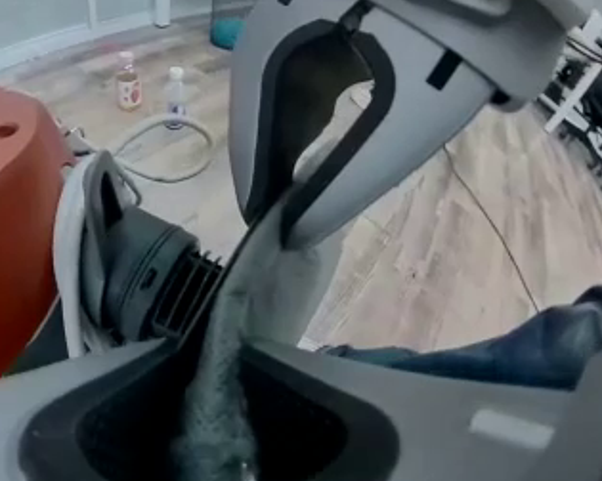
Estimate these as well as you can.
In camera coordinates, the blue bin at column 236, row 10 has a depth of 0.94 meters.
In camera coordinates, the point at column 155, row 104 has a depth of 0.73 meters.
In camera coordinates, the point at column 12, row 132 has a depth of 0.07 meters.
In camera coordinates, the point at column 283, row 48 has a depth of 0.10 meters.
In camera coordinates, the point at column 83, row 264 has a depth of 0.09 meters.
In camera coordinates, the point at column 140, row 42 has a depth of 0.90 meters.
